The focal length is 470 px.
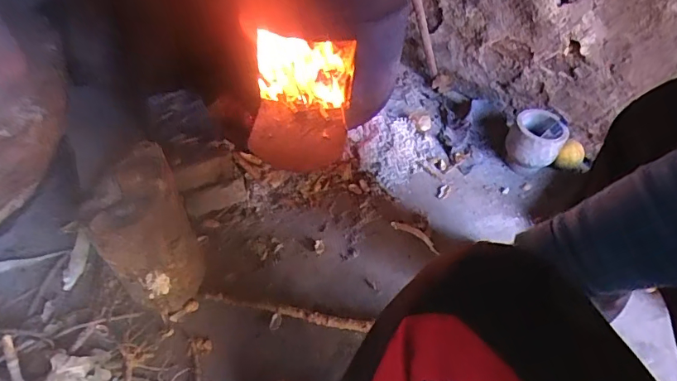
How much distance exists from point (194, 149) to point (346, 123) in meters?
0.25

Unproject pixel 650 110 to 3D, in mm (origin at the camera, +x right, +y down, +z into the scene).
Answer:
(318, -81, 481)

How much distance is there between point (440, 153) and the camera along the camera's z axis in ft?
3.40

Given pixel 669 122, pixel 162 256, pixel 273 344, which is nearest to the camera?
pixel 669 122

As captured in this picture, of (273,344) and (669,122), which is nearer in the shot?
(669,122)

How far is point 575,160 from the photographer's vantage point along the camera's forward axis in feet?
3.34

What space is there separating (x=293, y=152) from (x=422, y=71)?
57.4 centimetres

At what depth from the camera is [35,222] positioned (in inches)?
31.56

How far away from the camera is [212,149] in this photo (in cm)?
79.0

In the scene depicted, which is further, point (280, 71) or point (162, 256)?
point (280, 71)

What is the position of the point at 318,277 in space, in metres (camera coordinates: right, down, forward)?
(-0.034, 0.146, 0.801)

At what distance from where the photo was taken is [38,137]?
1.936 feet

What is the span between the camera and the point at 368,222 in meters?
0.89

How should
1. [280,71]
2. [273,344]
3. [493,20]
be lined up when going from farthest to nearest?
1. [493,20]
2. [280,71]
3. [273,344]

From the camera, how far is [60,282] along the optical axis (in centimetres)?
74.8

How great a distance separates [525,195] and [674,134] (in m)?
0.50

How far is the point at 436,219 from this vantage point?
0.91 m

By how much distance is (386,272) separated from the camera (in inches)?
32.54

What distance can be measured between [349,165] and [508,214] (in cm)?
33.1

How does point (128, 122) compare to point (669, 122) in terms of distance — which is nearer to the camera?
point (669, 122)

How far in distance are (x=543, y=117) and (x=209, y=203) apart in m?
0.68

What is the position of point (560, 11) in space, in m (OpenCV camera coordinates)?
(0.421, -0.339, 0.895)

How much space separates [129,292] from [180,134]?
27.1cm
